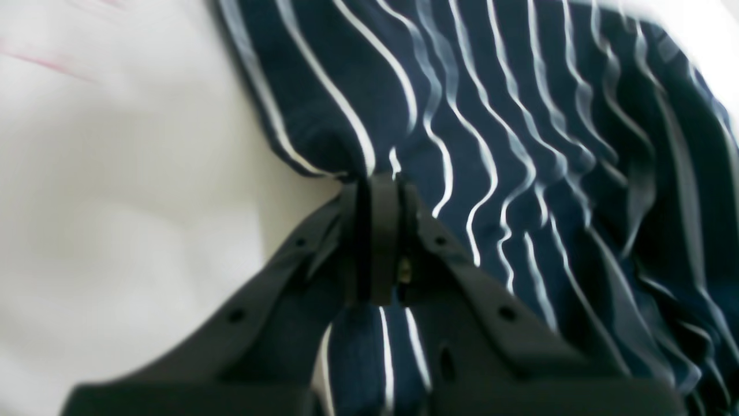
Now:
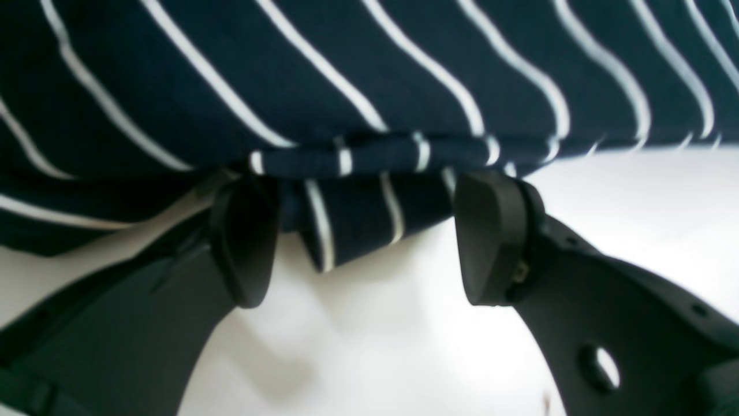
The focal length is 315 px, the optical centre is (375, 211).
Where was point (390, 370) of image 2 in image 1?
out of view
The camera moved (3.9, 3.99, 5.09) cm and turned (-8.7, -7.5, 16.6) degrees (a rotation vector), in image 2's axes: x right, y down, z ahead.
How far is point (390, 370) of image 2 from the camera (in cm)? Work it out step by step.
Same point in image 1: out of view, so can't triangulate
Depth ≈ 12.2 cm
